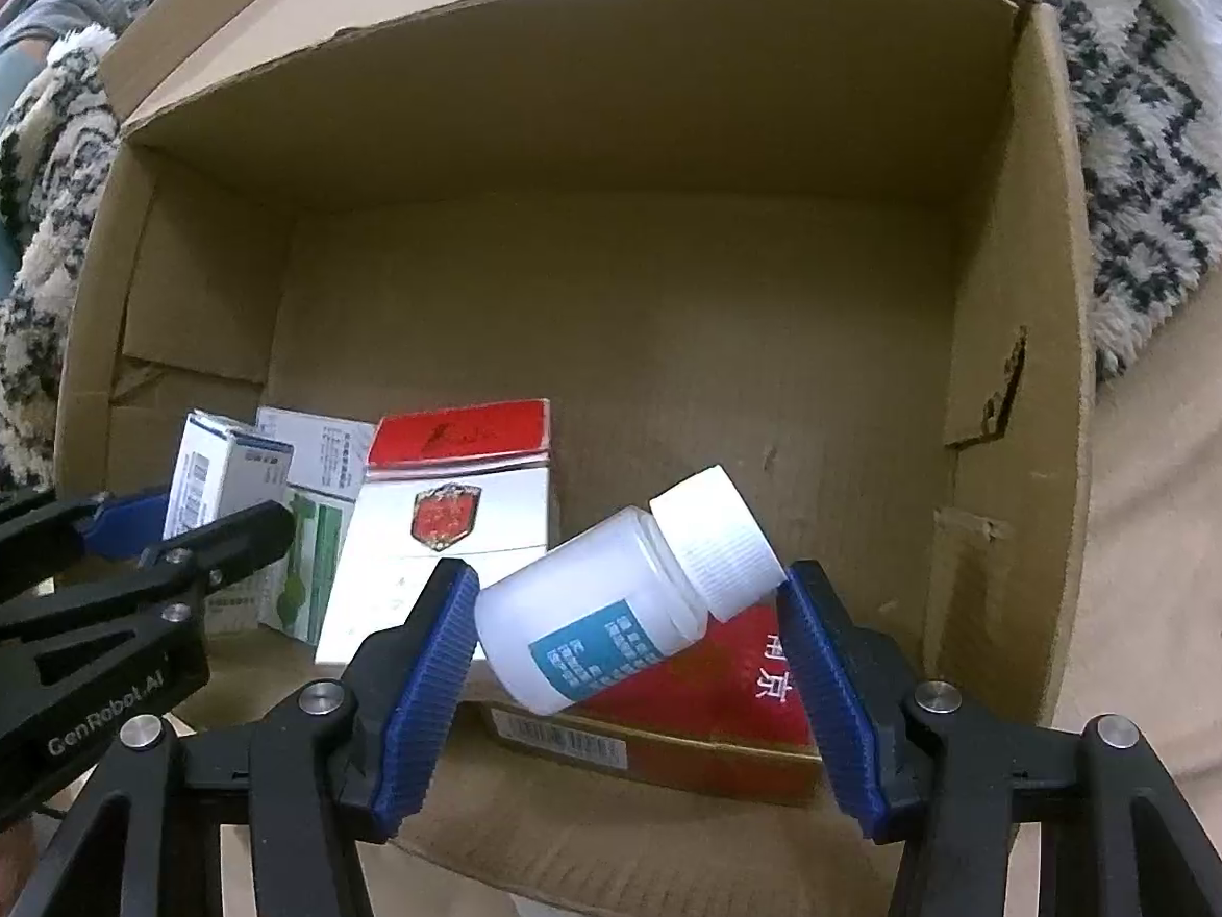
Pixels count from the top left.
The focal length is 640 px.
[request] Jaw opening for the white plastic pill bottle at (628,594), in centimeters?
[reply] 2.7 centimeters
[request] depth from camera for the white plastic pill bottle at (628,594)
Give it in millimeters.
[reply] 109 millimeters
